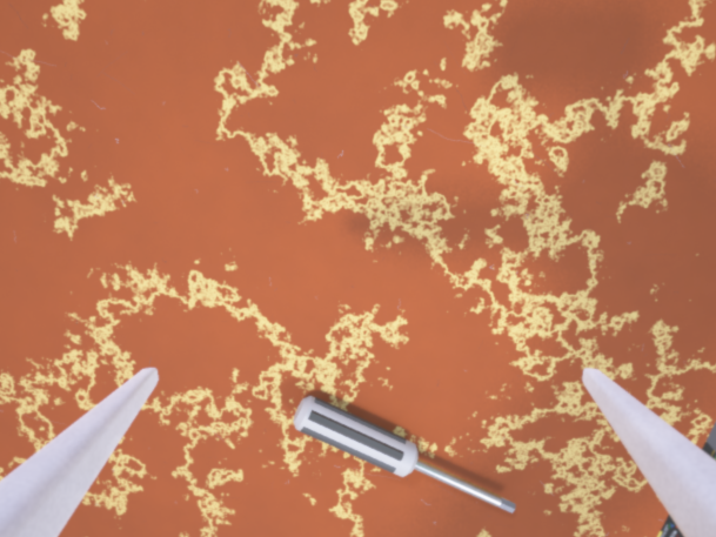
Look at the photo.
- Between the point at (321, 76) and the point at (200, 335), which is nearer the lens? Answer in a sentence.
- The point at (321, 76) is closer.
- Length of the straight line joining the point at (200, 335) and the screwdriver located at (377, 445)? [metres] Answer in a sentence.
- My estimate is 0.113 m.
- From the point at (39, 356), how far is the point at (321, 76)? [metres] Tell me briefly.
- 0.219 m or so.
